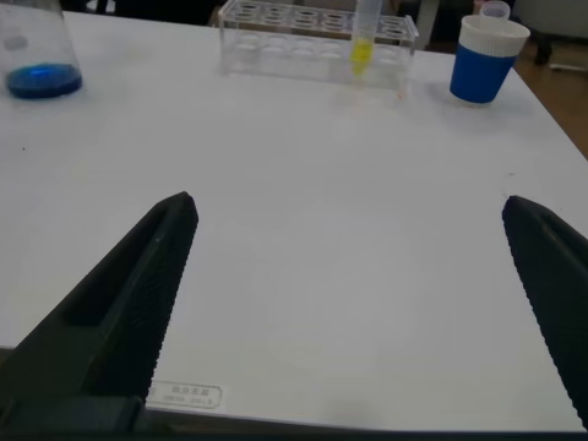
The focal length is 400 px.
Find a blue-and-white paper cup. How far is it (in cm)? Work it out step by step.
Pixel: (493, 37)
Edges: (455, 55), (512, 65)
Size in pixels = √((512 − 455)² + (65 − 55)²) = 58 px
Actual size ≈ 6.6 cm
Depth = focal length × actual size ÷ size in pixels = 400 × 6.6 ÷ 58 = 45.5 cm
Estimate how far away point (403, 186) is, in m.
0.369
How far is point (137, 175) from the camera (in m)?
0.347
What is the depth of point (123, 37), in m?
0.575
